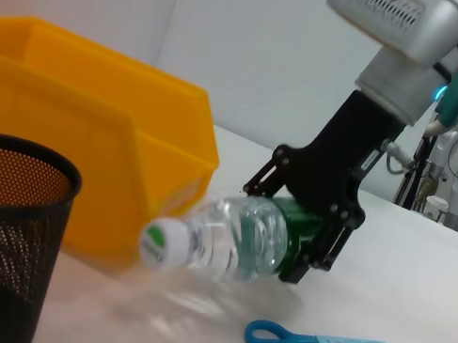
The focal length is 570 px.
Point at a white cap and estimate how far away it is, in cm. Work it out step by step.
Location: (164, 244)
Edges: (165, 218), (165, 270)
Span in pixels = 270 - 218 = 52 px
True span ≈ 3.2 cm
Depth = focal length × true span / span in pixels = 570 × 3.2 / 52 = 35.1 cm
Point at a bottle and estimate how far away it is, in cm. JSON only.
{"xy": [241, 239], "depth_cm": 39.1}
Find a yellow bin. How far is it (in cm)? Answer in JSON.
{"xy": [130, 124], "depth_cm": 39.0}
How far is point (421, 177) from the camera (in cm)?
240.2
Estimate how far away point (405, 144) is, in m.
0.80
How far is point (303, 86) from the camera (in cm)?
81.7
